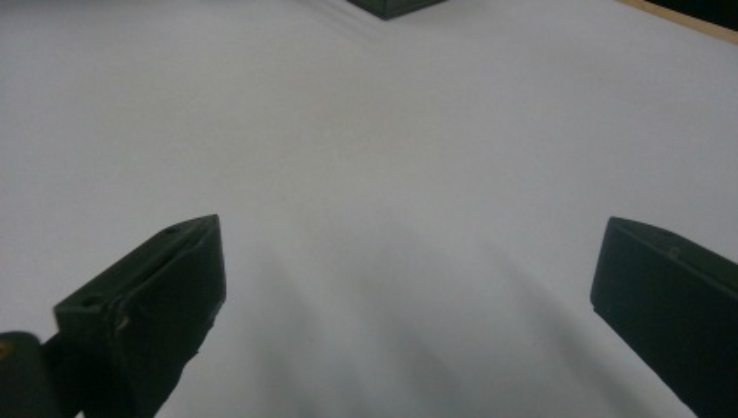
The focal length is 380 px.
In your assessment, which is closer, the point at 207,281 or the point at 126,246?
the point at 207,281

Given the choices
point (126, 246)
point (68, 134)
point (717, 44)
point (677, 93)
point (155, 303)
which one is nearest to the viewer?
point (155, 303)

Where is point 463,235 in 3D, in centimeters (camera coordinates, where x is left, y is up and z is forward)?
(-4.3, -1.2, 16.9)

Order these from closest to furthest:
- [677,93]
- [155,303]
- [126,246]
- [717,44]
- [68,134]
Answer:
1. [155,303]
2. [126,246]
3. [68,134]
4. [677,93]
5. [717,44]

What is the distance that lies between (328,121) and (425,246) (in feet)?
0.326

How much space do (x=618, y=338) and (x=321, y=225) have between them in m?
0.125

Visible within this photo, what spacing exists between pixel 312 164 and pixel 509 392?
13.3cm

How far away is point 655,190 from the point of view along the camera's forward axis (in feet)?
0.636

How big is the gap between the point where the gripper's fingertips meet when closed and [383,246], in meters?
0.052

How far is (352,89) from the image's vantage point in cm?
24.1

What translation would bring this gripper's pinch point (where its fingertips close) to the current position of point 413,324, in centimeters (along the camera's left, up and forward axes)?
(-0.8, -3.7, 2.8)

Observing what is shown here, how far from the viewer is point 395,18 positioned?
0.314 meters

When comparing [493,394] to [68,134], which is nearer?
[493,394]

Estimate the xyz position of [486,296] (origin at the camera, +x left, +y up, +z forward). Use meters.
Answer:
(-0.047, -0.035, 0.150)

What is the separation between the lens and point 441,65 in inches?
10.52

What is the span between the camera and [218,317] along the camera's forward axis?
13.8 cm

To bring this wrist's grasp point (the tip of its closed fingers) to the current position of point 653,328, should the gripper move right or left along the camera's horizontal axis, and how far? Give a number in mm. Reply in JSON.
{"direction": "right", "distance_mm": 49}

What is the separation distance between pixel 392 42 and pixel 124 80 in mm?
185

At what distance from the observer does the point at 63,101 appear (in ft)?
0.724

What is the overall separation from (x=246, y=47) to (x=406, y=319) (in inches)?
8.93

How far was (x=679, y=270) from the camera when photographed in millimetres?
69

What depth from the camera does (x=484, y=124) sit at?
0.224m

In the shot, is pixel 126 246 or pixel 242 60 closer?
pixel 126 246

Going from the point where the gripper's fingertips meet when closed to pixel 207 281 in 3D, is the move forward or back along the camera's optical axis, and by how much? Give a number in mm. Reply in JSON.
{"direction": "back", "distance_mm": 33}

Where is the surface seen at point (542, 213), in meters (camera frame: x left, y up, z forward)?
(-0.083, -0.002, 0.180)

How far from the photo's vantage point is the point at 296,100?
23.1 centimetres

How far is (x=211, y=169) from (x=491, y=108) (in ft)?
0.549
